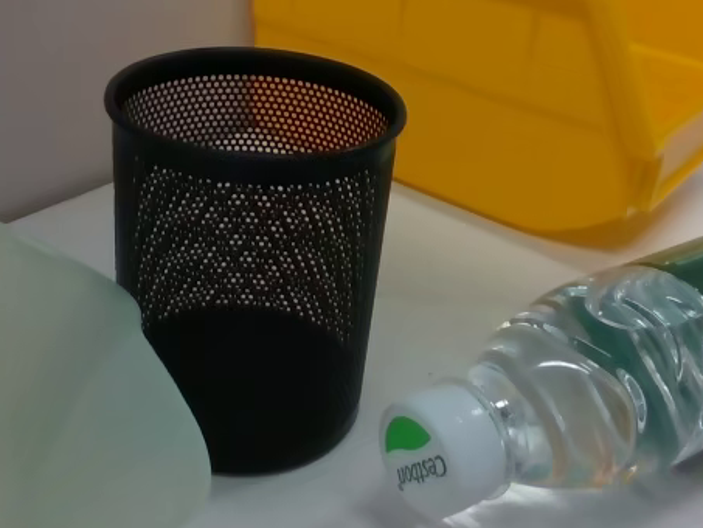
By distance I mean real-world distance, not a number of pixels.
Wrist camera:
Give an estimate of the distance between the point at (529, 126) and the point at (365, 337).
Approximately 15 centimeters
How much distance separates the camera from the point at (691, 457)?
Approximately 31 centimeters
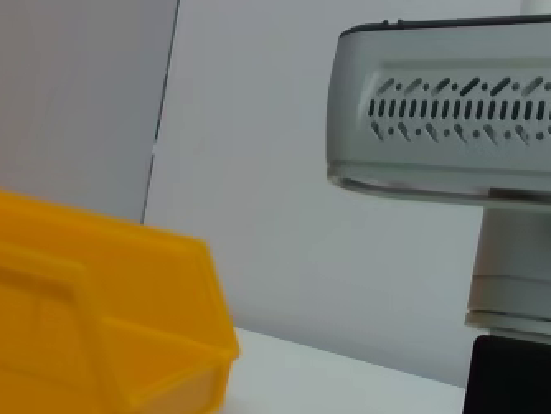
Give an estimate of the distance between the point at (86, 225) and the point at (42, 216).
Approximately 3 centimeters
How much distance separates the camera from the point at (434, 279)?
Approximately 87 centimeters
